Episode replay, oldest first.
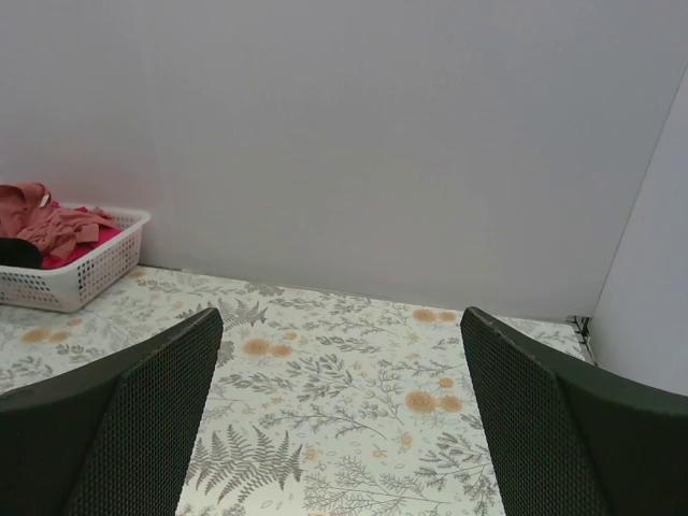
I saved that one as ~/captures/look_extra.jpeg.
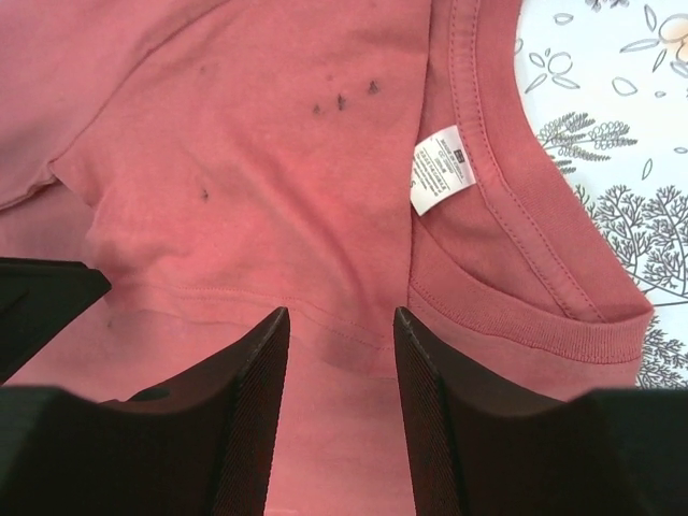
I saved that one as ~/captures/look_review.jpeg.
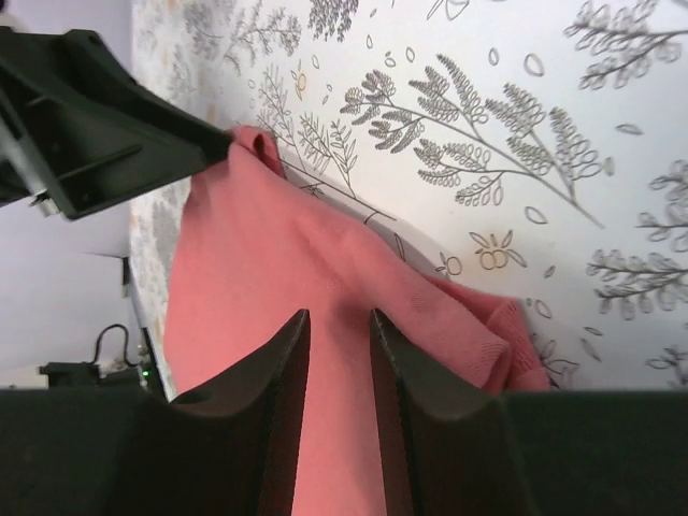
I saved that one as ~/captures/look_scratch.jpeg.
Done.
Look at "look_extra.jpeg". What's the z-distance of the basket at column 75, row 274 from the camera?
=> ~674mm
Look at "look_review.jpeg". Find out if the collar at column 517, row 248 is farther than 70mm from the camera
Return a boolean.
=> true
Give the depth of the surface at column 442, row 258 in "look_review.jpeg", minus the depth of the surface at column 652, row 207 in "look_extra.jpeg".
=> -396mm
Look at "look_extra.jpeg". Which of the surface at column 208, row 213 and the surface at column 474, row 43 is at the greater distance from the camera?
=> the surface at column 208, row 213
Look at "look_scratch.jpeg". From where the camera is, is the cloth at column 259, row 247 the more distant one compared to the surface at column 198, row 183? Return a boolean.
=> false
